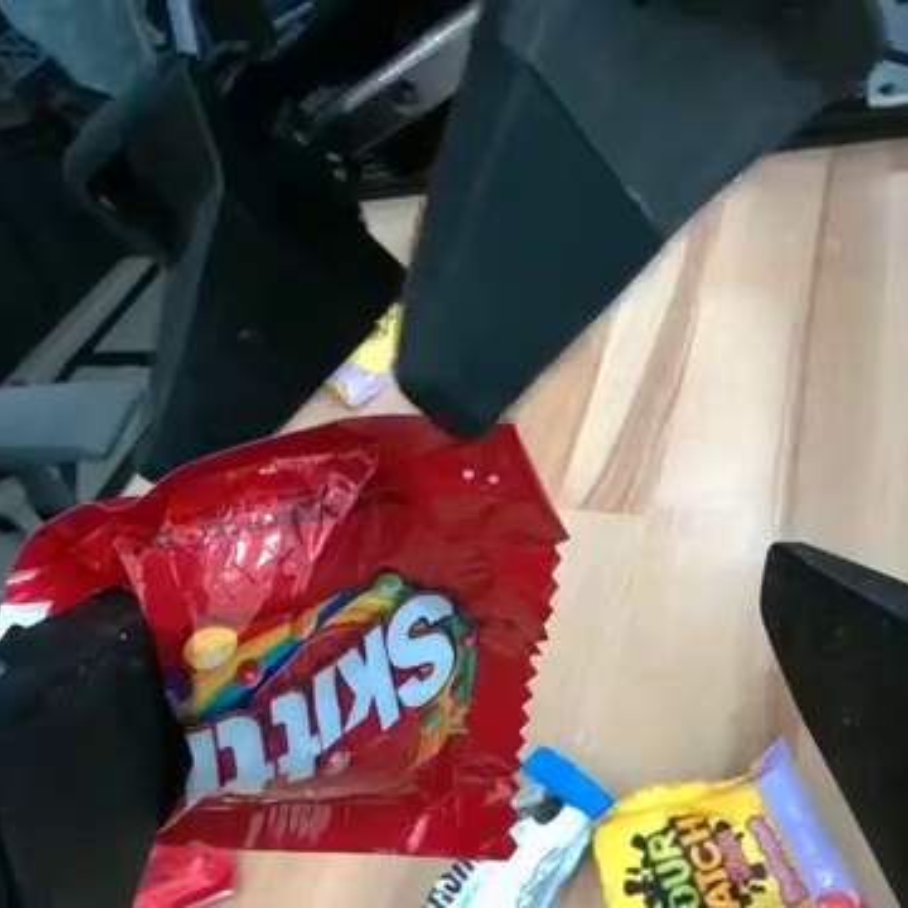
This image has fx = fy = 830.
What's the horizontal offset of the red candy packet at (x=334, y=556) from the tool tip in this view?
0.022 metres to the left.
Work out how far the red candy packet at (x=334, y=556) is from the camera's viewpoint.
Approx. 0.096 metres.
